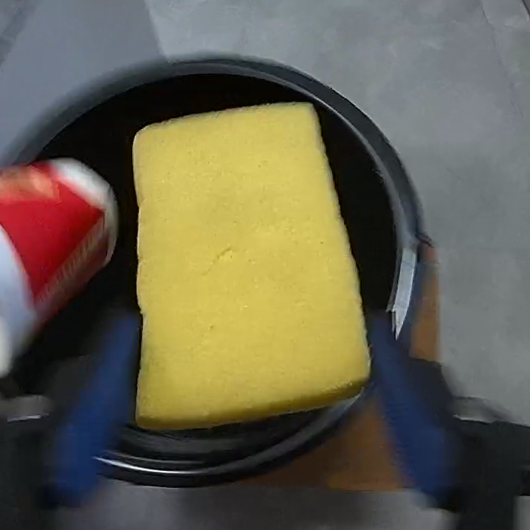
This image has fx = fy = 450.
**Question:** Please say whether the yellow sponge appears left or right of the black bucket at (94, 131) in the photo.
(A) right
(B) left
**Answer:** A

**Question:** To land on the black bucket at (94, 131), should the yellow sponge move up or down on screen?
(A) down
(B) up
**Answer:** B

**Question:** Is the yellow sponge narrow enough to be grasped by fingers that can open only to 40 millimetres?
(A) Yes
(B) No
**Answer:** B

